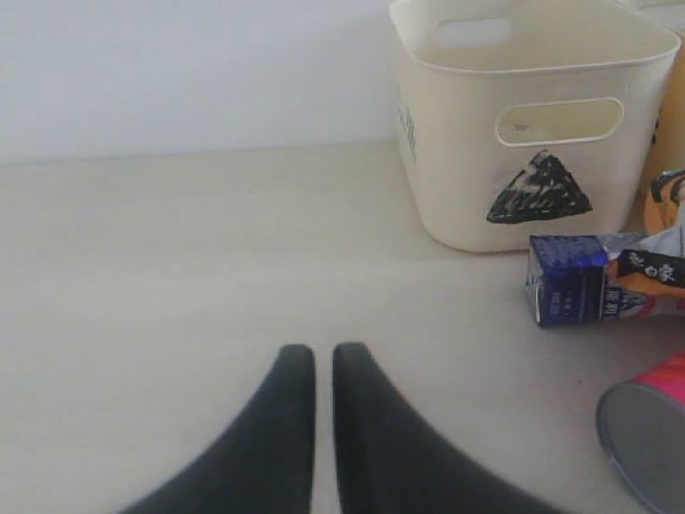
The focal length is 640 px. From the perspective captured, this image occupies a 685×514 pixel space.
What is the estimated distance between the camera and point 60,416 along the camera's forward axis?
14.66 inches

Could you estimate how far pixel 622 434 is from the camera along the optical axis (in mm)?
308

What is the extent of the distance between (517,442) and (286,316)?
0.172 metres

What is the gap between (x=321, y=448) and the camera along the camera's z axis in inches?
4.41

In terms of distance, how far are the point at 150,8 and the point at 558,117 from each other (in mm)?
397

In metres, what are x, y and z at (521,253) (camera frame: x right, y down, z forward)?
(0.134, -0.003, 0.483)

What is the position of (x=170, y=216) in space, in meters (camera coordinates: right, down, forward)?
(-0.154, -0.036, 0.567)

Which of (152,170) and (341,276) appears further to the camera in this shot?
(152,170)

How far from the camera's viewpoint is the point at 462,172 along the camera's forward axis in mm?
435

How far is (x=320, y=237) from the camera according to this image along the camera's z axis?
524 millimetres

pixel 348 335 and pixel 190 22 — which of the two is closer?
pixel 348 335

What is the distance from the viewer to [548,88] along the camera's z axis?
390 mm

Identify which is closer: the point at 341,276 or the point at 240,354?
the point at 240,354

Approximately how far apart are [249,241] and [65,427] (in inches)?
8.26

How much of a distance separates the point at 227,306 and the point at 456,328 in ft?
0.524

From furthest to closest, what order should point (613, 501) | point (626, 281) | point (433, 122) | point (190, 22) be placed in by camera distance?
point (190, 22) > point (433, 122) > point (626, 281) > point (613, 501)

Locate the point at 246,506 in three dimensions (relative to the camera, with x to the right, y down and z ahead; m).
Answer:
(-0.009, 0.025, 0.064)

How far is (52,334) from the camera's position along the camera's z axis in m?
0.435

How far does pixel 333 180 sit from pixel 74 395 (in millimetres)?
313

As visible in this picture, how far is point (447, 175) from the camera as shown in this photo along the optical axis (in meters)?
0.444

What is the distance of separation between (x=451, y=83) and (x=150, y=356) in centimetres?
25.8

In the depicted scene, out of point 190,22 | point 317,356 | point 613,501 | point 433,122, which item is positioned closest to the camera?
point 317,356

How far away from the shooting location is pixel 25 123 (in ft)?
2.170
